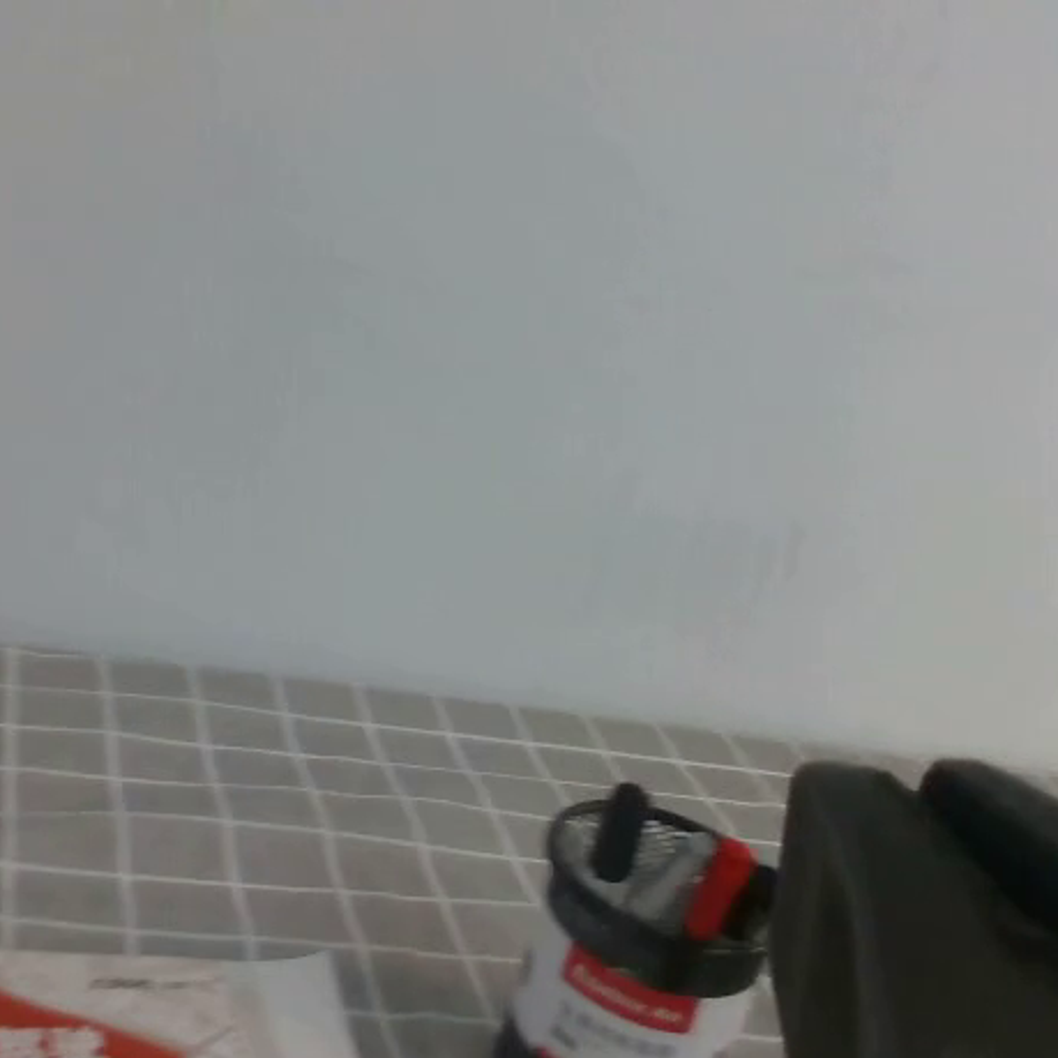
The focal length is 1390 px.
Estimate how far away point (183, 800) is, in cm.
66.6
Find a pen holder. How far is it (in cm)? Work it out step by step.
Location: (635, 966)
Opposite edges: (534, 943), (749, 996)
Size in pixels = sqrt((749 - 534)**2 + (996 - 943)**2) = 221 px
Physical size ~ 7.7 cm
Distance = focal length * physical size / size in pixels = 1390 * 7.7 / 221 = 48.4 cm
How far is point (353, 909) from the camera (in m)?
0.617
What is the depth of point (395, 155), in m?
0.686
